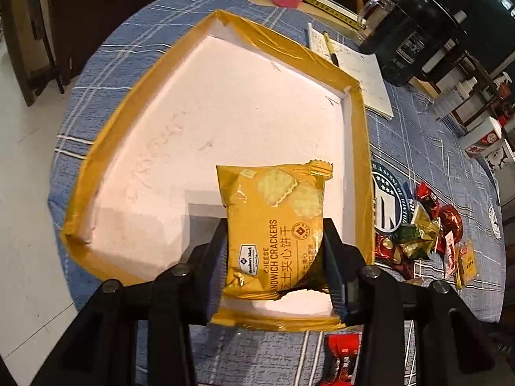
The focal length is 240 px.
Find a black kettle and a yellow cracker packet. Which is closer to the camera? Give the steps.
Black kettle: pixel (414, 31), depth ≈ 39.6 cm
Yellow cracker packet: pixel (273, 206), depth ≈ 11.3 cm
Comparison: 11.3 < 39.6
Closer to the camera: yellow cracker packet
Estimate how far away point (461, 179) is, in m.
0.47
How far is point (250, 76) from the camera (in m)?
0.28
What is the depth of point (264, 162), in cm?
23.1
